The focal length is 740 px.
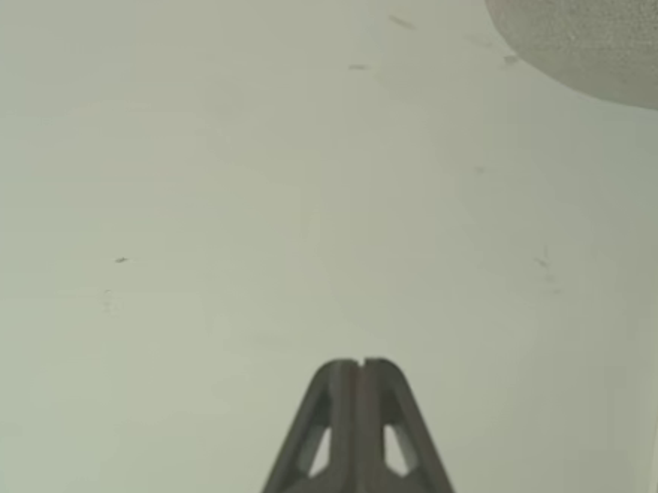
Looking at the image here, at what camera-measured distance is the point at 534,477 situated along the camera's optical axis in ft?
2.439

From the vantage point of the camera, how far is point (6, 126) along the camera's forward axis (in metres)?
0.629

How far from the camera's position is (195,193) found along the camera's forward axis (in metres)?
0.652

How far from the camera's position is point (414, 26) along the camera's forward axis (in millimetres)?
618

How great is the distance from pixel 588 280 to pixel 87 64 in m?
0.474

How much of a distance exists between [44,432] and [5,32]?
357mm

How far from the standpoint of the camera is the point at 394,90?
0.632 metres

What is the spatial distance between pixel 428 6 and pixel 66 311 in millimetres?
408

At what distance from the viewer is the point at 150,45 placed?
0.619m

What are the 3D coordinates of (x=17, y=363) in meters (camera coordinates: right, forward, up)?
(-0.285, 0.686, -0.108)

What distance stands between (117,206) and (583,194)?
41.2 cm

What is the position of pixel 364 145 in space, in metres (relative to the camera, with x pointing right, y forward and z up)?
(0.033, 0.645, 0.086)

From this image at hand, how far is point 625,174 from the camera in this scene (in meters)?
0.654

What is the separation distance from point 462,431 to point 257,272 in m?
0.264

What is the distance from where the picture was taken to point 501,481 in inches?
29.27

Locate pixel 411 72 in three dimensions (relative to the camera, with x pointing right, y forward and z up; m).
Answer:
(0.071, 0.628, 0.143)

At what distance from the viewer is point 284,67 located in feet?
2.052

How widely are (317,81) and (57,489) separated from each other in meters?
0.470
